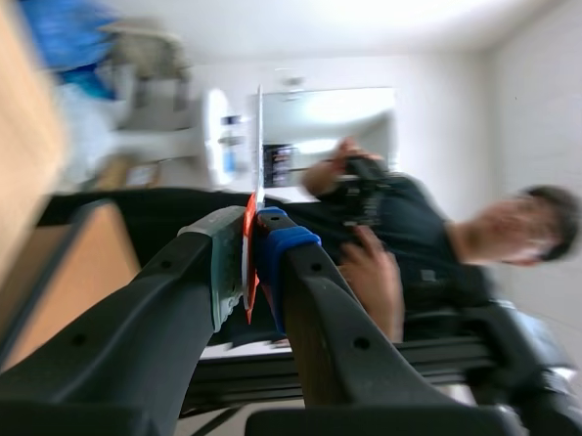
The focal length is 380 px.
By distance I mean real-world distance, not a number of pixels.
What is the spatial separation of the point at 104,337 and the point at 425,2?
2057mm

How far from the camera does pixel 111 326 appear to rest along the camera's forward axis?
66 mm

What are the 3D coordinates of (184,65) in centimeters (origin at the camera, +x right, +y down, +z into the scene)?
(-62.5, -89.1, 221.4)

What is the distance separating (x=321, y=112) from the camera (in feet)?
8.301

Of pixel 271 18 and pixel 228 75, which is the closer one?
pixel 271 18

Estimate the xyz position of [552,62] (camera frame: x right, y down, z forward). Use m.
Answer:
(1.254, -0.750, 1.810)

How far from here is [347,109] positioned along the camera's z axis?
251.4 cm

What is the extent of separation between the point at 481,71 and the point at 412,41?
0.561m

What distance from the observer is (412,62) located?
2361 millimetres

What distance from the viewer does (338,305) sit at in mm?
76

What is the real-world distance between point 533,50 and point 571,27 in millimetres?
246

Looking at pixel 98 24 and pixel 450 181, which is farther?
pixel 450 181

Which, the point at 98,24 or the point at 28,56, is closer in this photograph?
the point at 28,56

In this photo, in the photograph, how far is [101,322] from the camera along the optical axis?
0.067 metres

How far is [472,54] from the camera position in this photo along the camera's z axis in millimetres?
2322

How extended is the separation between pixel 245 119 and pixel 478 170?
1526mm

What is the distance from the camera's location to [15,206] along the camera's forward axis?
0.419 metres

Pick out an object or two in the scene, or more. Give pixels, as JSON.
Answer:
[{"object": "thin white disc paddle", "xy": [258, 147]}, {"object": "person", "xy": [430, 245]}]
